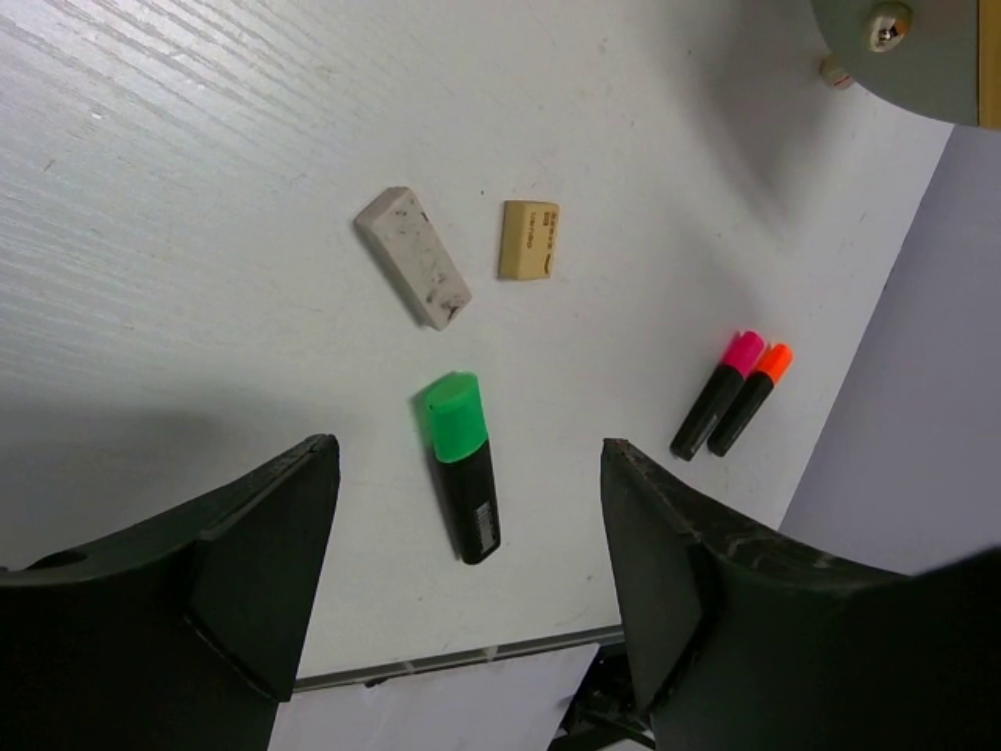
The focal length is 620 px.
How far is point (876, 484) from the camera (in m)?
0.694
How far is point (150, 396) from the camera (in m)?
0.185
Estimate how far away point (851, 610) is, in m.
0.045
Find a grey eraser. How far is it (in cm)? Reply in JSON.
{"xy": [394, 226], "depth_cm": 21.2}
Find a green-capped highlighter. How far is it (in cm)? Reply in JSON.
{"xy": [454, 406], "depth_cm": 25.4}
